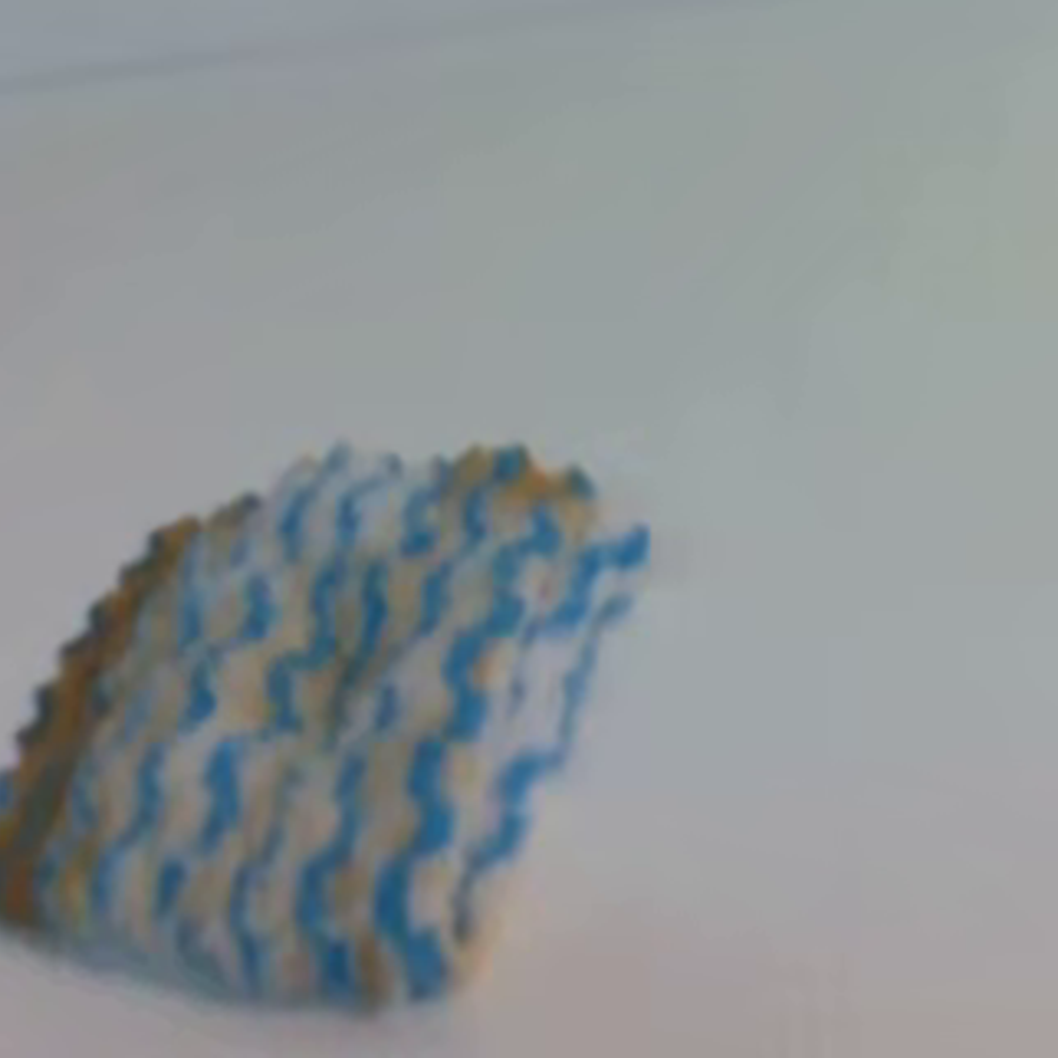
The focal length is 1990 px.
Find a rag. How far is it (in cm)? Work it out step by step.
Pixel: (307, 717)
Edge pixels: (165, 980), (425, 460)
Apparent size = √((425 - 165)² + (980 - 460)²) = 581 px
Physical size ≈ 10.4 cm
Distance = focal length × physical size / apparent size = 1990 × 10.4 / 581 = 35.6 cm
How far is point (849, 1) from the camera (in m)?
0.557
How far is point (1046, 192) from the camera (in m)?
0.482
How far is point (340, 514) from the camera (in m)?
0.368
